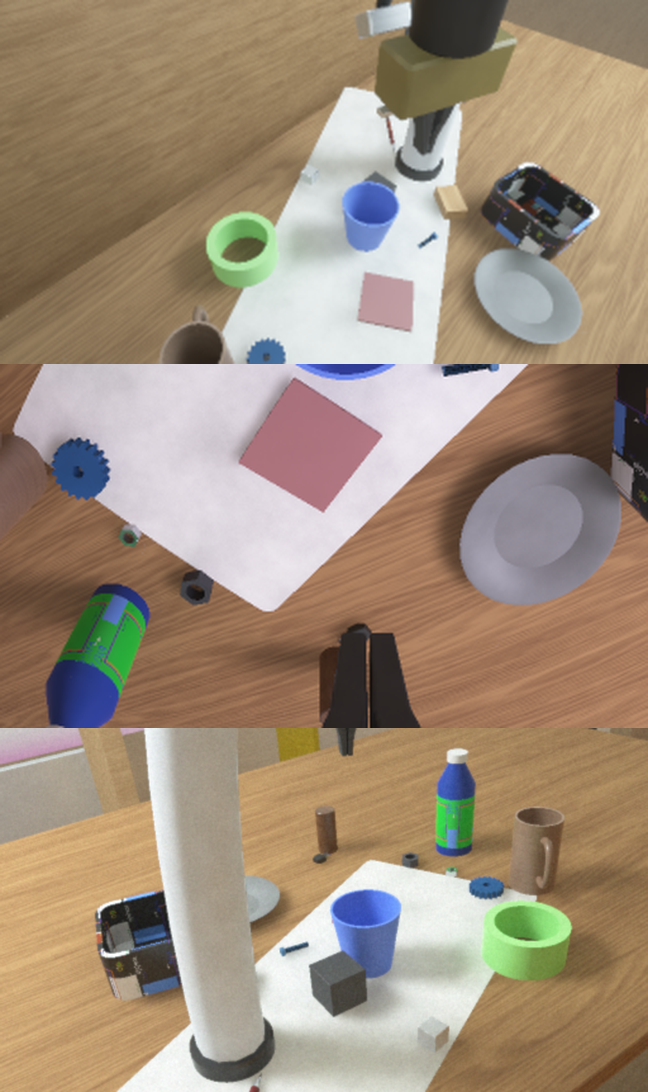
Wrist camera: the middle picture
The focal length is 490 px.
Figure out if the end effector must move up or down in its own image frame to point at the bolt. Answer in a sentence.
To point right at the bolt, the image-frame shift for the gripper is up.

The bolt, left or right of the fingertips, and how much? Answer in a sentence.
The arm's lateral step to align the jaws with the bolt is 78 millimeters right.

What forward advance puts the fingertips level with the bolt? Answer in a sentence.
The fingertips would come level with the bolt after a forward move of 242 millimeters.

Determine the left-right offset of the nut at (x=192, y=592) from the fingertips. Answer in a sentence.
The lateral shift required before the jaws line up with the nut at (x=192, y=592) is 141 millimeters left.

